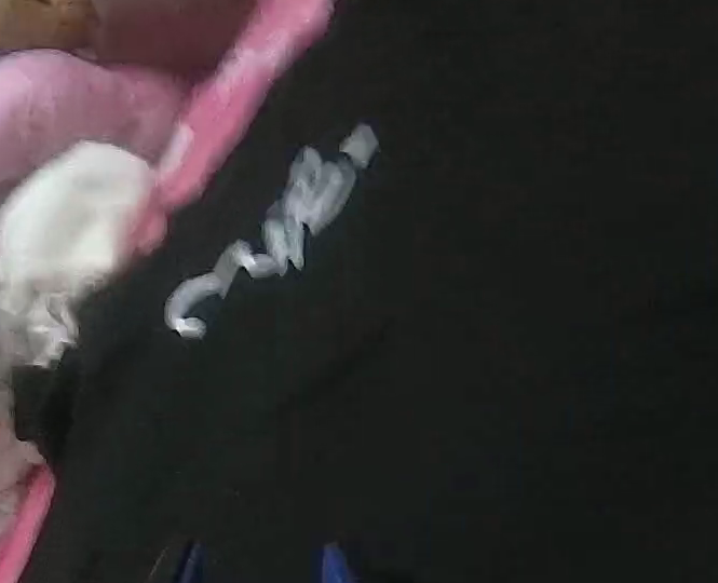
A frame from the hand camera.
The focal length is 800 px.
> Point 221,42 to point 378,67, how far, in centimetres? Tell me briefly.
Straight-line distance, point 221,42 to point 378,67: 58 centimetres.
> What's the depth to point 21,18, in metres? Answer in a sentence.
The distance from the camera to point 21,18 is 0.83 metres.
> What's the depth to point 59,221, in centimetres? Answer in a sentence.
The estimated depth of point 59,221 from the camera is 68 centimetres.
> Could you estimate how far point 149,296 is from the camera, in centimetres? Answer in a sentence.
In camera coordinates, point 149,296 has a depth of 46 centimetres.
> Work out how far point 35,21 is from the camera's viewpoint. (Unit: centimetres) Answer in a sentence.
Seen from the camera, point 35,21 lies at a depth of 84 centimetres.
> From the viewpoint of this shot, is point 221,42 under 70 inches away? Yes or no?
Yes
